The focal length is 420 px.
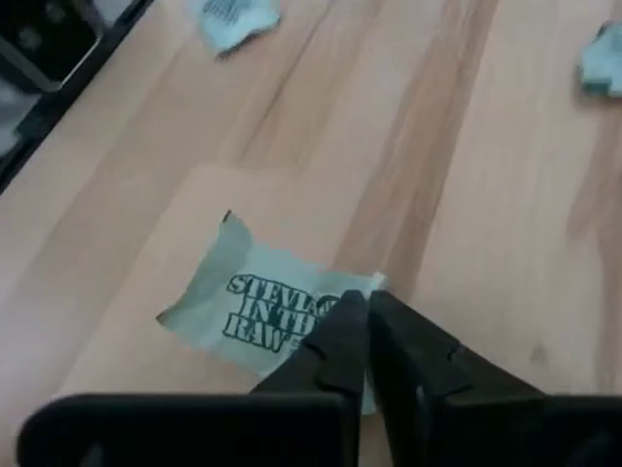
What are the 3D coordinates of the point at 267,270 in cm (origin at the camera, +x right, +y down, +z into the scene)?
(-1.2, 1.1, 12.1)

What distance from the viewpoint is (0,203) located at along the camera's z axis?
0.178 metres

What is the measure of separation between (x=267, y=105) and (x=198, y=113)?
0.097ft

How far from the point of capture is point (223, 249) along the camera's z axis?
5.00 inches

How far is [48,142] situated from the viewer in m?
0.188

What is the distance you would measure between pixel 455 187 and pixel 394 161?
0.067ft

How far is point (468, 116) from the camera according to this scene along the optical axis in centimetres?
12.9

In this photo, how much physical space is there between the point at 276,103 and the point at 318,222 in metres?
0.056

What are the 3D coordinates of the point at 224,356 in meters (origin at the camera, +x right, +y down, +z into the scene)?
(-0.023, 0.033, 0.113)

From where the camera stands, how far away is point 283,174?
0.458ft

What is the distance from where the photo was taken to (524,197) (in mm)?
111

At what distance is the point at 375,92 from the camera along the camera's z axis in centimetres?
14.5

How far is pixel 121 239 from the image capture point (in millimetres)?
148

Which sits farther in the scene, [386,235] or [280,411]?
[386,235]

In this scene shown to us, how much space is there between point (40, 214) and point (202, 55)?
9.3 cm

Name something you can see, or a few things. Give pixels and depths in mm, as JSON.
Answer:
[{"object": "sachet", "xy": [263, 305], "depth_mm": 116}]

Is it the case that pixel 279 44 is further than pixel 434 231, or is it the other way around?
pixel 279 44

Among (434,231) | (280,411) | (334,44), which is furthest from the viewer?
(334,44)
